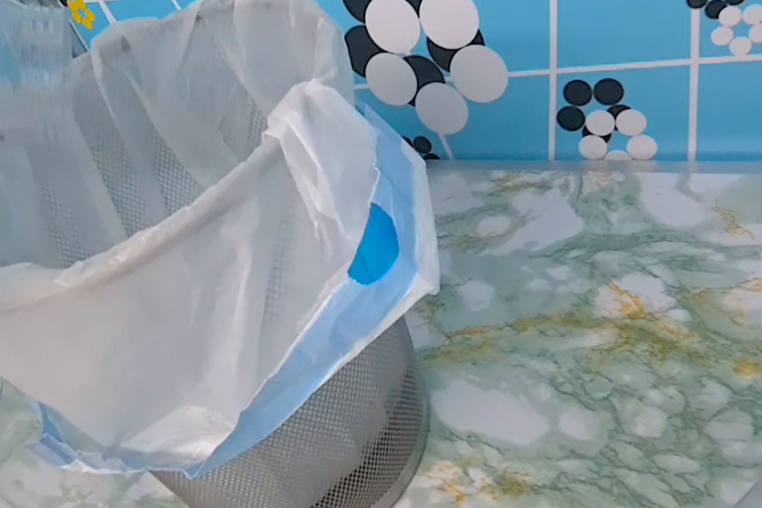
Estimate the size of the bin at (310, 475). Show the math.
Actual span: about 33.4 cm
Edges: (38, 72), (410, 474)
Span in pixels = sqrt((410 - 38)^2 + (474 - 72)^2) = 548 px
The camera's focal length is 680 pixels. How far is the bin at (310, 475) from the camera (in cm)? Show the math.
Depth = focal length * actual span / span in pixels = 680 * 33.4 / 548 = 41.4 cm
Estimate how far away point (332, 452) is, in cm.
40.1
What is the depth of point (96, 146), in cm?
44.5
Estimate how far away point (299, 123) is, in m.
0.280
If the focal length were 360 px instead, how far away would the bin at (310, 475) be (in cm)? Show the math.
Depth = focal length * actual span / span in pixels = 360 * 33.4 / 548 = 21.9 cm
